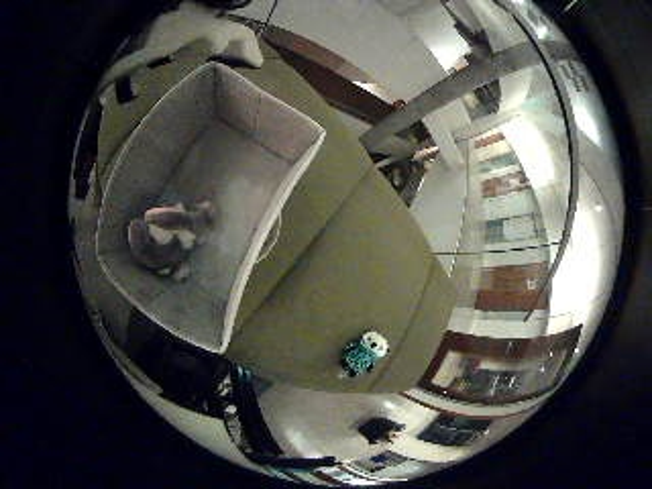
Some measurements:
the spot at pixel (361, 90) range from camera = 463.5 cm
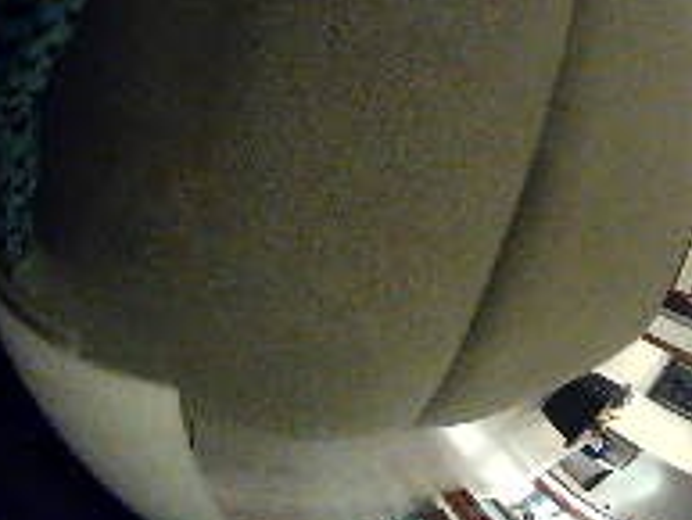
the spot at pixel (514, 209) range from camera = 13.2 cm
